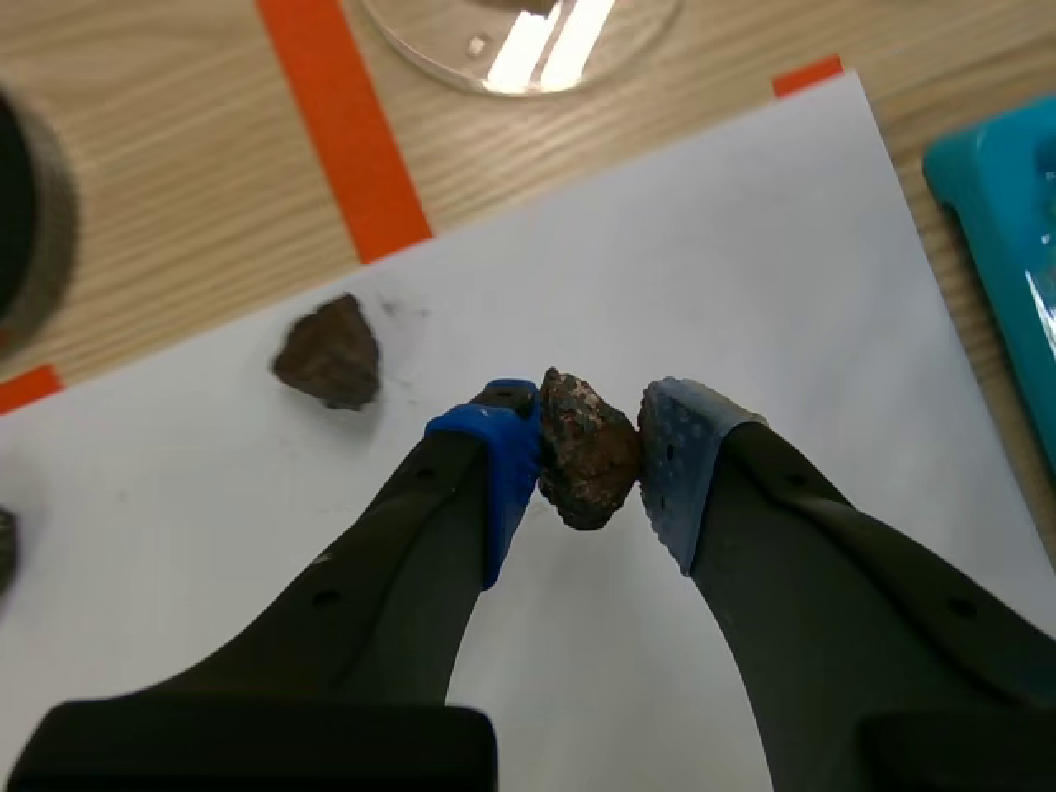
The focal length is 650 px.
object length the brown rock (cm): 3.2
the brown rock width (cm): 2.2
